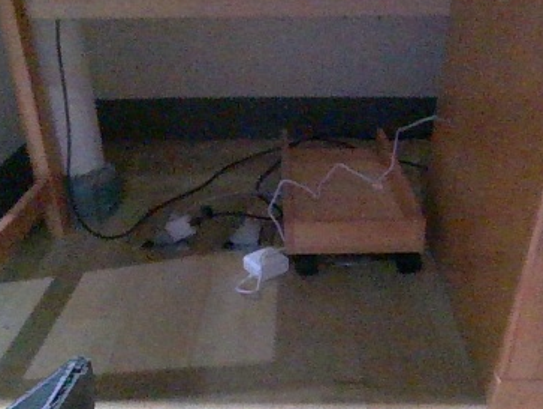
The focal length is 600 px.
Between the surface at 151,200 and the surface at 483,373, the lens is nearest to the surface at 483,373.
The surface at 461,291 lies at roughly 89.6cm from the camera.
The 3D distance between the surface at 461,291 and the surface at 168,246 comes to 58.0cm.
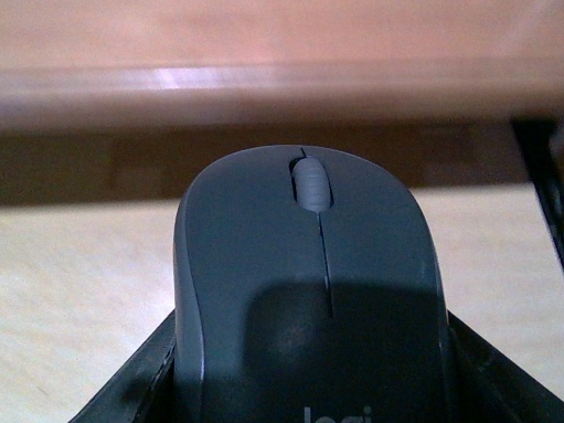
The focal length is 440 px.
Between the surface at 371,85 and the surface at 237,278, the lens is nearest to the surface at 237,278.
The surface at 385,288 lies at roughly 8.1cm from the camera.
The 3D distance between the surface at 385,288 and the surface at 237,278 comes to 2.7cm.
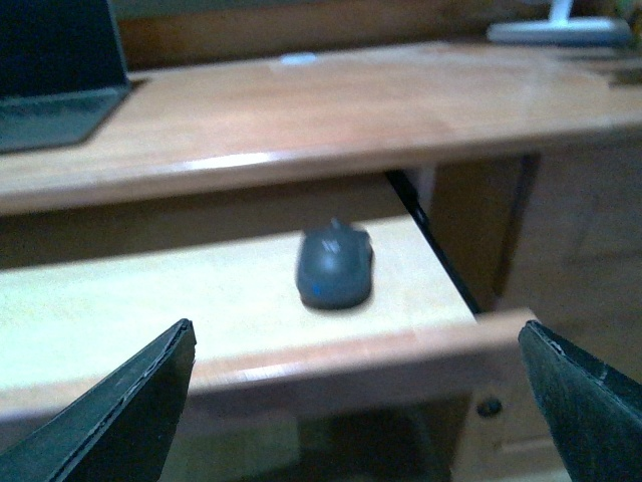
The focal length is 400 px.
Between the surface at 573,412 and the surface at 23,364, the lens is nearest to the surface at 573,412.
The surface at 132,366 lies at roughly 8.0cm from the camera.
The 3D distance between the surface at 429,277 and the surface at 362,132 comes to 15.8cm.
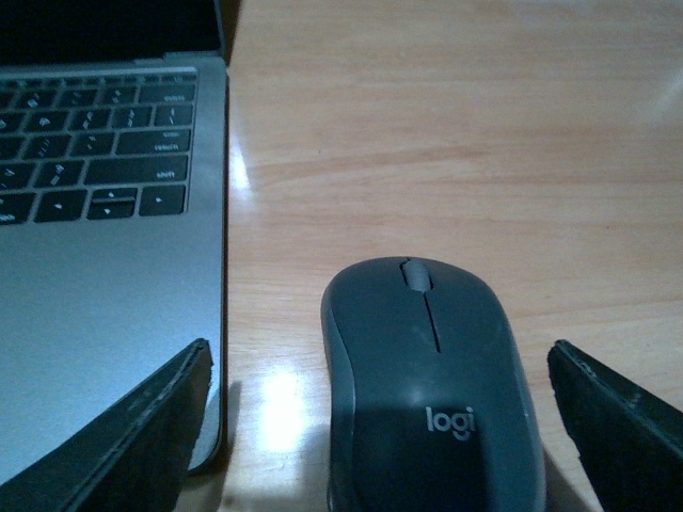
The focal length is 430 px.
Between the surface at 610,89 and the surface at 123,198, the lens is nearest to the surface at 123,198.
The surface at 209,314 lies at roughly 14.2cm from the camera.
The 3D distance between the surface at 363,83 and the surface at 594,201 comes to 13.8cm.
